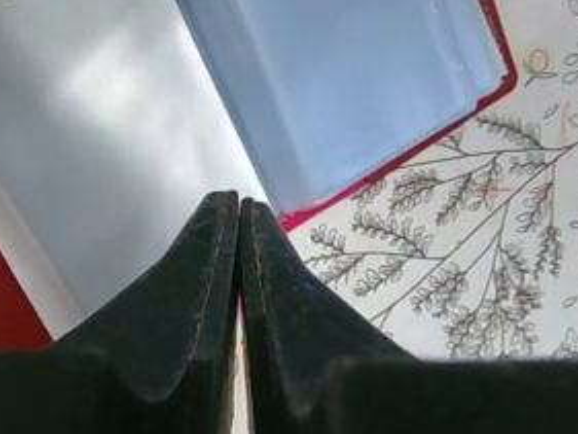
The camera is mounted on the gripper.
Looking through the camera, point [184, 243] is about 117mm away.
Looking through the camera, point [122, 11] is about 180mm away.
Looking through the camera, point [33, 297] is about 183mm away.
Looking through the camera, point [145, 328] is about 86mm away.
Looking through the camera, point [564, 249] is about 254mm away.
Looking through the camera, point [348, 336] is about 86mm away.
